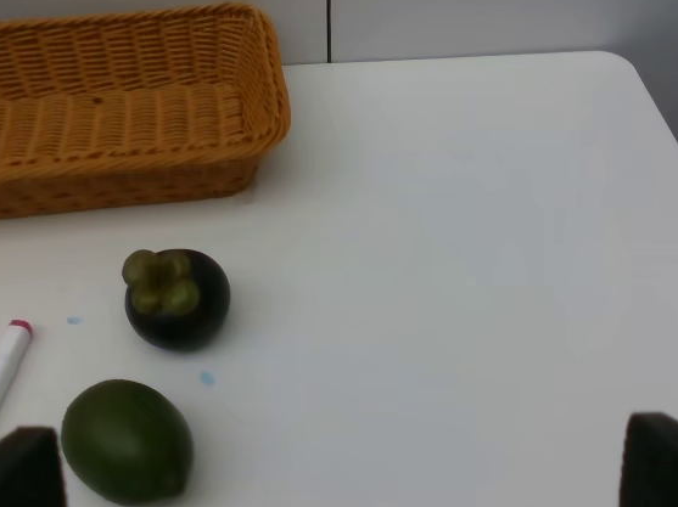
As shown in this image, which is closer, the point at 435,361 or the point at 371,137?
the point at 435,361

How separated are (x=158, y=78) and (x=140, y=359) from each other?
0.922ft

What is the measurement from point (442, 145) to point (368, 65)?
0.405 ft

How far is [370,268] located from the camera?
0.503 m

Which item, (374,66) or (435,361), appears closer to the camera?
(435,361)

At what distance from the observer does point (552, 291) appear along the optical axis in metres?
0.492

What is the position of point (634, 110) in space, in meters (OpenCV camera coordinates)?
(0.246, -0.119, 0.627)

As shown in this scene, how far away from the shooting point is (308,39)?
0.653 meters

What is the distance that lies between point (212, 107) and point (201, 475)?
32.6cm

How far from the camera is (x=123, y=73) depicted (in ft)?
2.036

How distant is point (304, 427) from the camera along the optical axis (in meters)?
0.420

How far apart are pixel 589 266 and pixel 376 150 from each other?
0.186 metres

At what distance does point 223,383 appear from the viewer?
438mm

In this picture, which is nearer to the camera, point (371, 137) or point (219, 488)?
point (219, 488)

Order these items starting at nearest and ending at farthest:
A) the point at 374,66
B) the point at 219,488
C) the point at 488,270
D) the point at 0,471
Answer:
the point at 0,471, the point at 219,488, the point at 488,270, the point at 374,66

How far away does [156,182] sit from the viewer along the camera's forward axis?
514mm

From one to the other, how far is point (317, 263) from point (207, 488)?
17.3 cm

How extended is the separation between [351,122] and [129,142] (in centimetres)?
17.9

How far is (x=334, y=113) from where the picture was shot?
0.617 metres

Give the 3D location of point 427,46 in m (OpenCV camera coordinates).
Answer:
(0.079, -0.185, 0.666)

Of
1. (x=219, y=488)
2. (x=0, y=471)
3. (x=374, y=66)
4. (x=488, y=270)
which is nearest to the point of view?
(x=0, y=471)

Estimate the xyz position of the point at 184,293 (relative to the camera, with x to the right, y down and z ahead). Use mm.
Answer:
(-89, 23, 419)

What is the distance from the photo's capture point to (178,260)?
0.428 m
